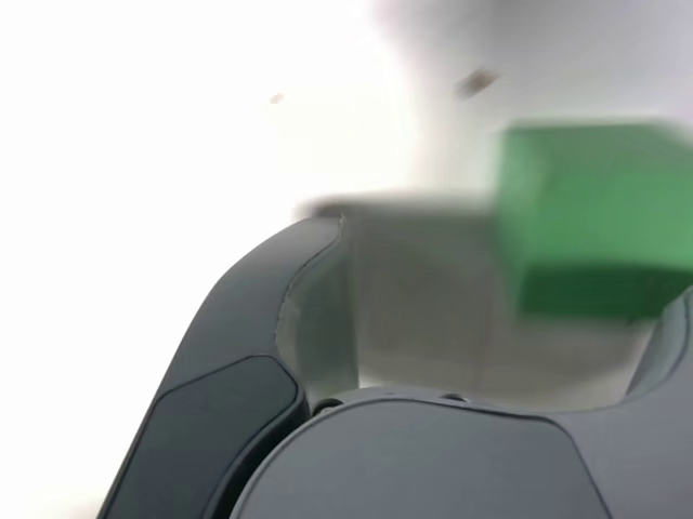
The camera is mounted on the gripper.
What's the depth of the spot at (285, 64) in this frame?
4.5 in.
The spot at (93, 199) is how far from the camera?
5.7 in.
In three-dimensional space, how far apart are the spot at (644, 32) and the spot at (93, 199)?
6.6 in.
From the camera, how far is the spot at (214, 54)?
4.6 in.
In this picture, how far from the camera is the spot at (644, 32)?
4.0 in.
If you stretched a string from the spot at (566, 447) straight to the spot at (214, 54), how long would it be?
4.8 in.
